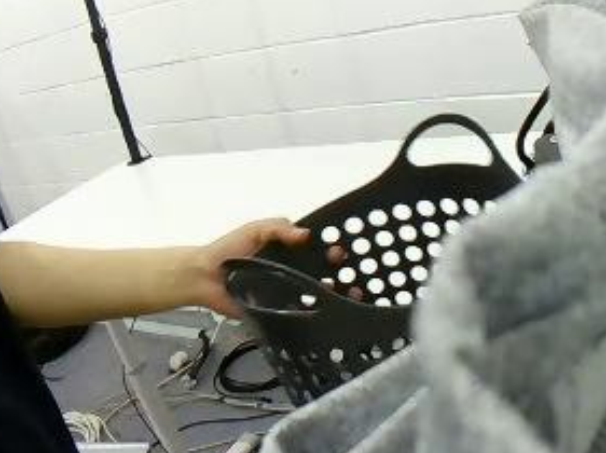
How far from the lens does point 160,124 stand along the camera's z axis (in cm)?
234.7

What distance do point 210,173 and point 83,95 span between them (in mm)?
1164

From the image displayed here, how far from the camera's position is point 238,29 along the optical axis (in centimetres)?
201.4

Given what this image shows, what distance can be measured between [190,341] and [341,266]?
1984 mm

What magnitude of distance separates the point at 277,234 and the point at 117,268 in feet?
0.453

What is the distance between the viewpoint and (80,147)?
8.627ft

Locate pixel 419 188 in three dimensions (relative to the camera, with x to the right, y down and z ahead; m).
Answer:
(0.097, -0.032, 0.651)

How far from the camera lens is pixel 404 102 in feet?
6.054

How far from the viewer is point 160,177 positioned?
1596 mm

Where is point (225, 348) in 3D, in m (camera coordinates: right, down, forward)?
(-0.252, 0.383, 2.465)

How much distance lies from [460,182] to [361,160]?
715mm

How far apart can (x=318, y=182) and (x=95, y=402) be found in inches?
61.27

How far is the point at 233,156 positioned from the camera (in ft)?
5.191

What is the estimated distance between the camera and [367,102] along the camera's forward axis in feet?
6.252

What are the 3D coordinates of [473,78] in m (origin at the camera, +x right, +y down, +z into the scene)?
(0.379, -0.336, 1.719)

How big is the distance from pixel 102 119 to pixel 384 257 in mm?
1995

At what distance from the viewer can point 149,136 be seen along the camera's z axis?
94.64 inches

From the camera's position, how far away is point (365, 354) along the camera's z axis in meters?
0.482
